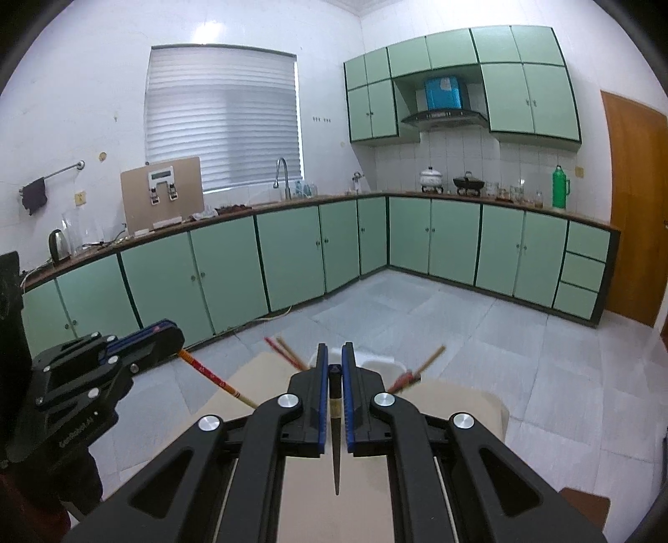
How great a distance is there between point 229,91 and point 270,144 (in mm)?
628

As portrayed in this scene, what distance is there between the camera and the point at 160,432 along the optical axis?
82.7 centimetres

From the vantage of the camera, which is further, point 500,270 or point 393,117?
point 393,117

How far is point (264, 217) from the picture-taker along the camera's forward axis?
152.5 centimetres

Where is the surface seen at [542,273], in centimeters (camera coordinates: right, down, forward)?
(153.3, -8.1, 143.2)

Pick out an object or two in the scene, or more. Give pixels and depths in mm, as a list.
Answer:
- tabletop (459, 401): 403 mm
- white holder (376, 362): 382 mm

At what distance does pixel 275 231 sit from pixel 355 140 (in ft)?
5.256

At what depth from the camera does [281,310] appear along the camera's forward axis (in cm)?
182.5

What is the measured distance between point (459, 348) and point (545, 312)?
955 mm

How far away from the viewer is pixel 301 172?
2213 millimetres

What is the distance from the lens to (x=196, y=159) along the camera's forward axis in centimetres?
130.1

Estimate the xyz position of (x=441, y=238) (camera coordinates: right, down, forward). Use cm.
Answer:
(91.2, -39.3, 203.5)

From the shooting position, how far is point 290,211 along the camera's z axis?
162.6 centimetres

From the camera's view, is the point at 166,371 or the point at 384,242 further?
the point at 384,242

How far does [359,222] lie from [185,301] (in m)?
1.476

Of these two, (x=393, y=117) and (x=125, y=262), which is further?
(x=393, y=117)

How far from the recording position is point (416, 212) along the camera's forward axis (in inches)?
83.88

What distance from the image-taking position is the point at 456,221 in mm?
1869
